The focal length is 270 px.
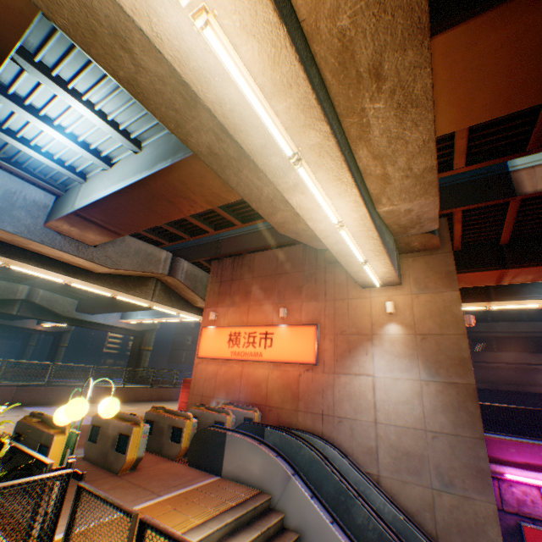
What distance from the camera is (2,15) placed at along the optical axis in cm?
445

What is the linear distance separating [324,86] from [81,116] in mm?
7740

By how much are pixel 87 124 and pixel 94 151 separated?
3.38 feet

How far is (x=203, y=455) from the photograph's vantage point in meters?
7.45

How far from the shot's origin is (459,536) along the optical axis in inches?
294

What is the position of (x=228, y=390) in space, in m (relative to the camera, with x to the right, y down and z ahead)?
(-2.04, 5.71, 12.91)

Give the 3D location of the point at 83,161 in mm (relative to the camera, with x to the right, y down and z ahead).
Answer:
(-6884, -4025, 9945)

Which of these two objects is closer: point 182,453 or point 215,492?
point 215,492

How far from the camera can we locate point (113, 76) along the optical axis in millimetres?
4383

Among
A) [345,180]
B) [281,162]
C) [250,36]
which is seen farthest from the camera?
[345,180]

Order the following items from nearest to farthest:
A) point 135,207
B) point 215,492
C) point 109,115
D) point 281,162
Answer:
point 281,162 → point 215,492 → point 109,115 → point 135,207

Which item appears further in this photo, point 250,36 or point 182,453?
point 182,453

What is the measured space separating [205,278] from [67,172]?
10359mm

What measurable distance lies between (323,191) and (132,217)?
308 inches

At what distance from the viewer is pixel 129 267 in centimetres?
1435

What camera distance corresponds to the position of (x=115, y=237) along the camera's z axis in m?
12.0

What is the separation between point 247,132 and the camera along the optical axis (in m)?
4.43

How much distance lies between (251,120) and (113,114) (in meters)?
5.96

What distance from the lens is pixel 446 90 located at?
4969 millimetres

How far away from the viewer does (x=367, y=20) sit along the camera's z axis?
3.44 m

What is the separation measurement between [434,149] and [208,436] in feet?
28.9

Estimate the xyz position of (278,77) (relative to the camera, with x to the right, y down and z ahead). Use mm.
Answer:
(95, -2554, 3576)
